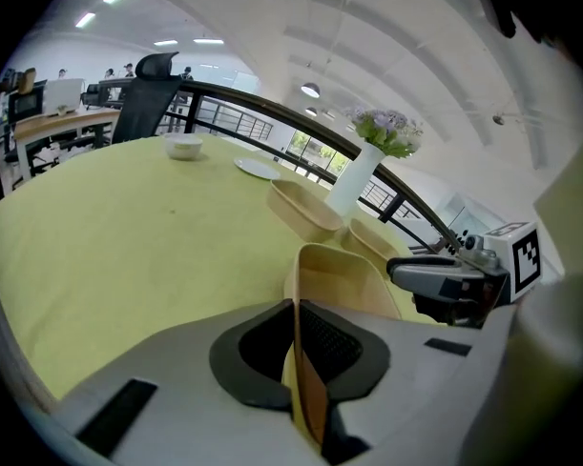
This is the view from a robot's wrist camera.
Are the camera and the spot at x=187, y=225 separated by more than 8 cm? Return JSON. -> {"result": true}
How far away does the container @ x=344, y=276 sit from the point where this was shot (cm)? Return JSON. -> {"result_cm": 16.9}
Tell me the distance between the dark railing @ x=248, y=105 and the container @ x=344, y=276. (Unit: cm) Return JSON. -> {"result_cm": 87.3}
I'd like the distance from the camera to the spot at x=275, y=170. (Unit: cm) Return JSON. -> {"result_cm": 47.9}
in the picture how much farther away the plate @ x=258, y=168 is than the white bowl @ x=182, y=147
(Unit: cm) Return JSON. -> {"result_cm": 18.5}
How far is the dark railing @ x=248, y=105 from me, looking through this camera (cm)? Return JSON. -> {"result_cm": 57.8}
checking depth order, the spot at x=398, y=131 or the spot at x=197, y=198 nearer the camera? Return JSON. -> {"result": "spot at x=197, y=198"}
